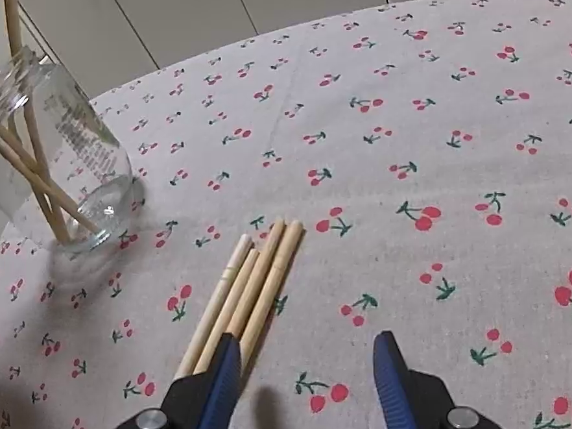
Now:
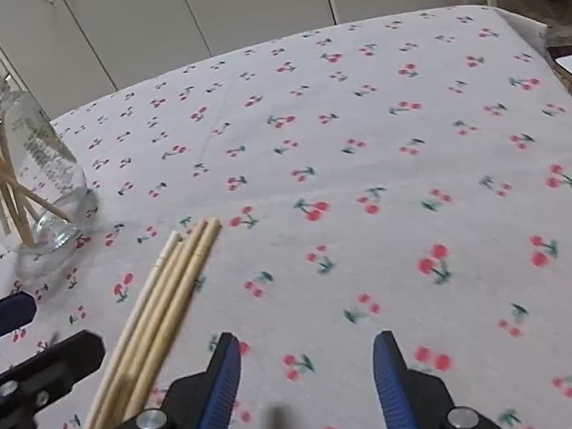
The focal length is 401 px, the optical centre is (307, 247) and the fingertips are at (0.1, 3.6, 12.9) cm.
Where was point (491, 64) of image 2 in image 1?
out of view
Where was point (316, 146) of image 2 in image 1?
[414, 136]
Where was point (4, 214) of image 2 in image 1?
[34, 205]
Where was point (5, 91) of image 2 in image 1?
[33, 63]
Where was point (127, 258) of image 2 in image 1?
[183, 264]
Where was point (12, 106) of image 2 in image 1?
[42, 81]
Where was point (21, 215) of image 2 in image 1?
[53, 207]
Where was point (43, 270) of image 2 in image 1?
[81, 272]
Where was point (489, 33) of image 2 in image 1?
out of view
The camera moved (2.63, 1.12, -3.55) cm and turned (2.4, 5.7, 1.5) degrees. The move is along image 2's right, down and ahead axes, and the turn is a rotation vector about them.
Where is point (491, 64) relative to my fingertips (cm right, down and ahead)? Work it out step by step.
Same point in image 1: out of view, so can't triangulate
Estimated depth ~ 22.2 cm
Right of the camera ~ 12.0 cm
Down from the camera ~ -11.9 cm
From the fingertips = (right, down, depth) - fingertips = (12.0, -11.9, 22.2) - (0.1, 3.6, 12.9) = (11.9, -15.5, 9.3) cm
Between the fingers? no
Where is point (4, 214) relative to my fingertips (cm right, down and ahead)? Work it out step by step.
Same point in image 1: (34, 205)
Lens distortion: too large to triangulate
Estimated depth ~ 20.9 cm
Right of the camera ~ -20.1 cm
Down from the camera ~ -2.2 cm
From the fingertips = (right, down, depth) - fingertips = (-20.1, -2.2, 20.9) - (0.1, 3.6, 12.9) = (-20.2, -5.8, 8.0) cm
Between the fingers? no
